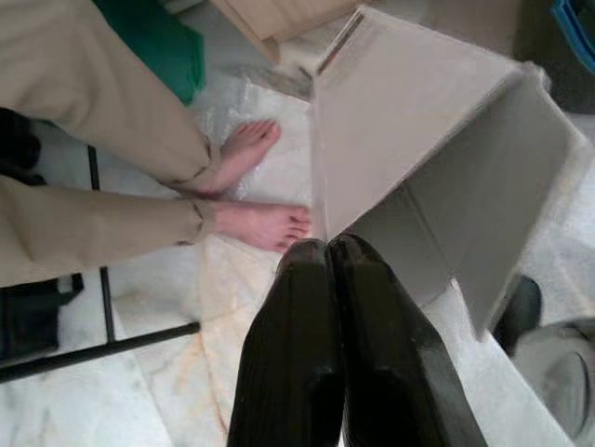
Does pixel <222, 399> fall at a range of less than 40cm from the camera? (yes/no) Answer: No
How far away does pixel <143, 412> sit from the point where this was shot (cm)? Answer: Around 83.2cm.
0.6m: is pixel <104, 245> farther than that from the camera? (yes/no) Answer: No
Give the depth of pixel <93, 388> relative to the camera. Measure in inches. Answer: Roughly 35.0in.
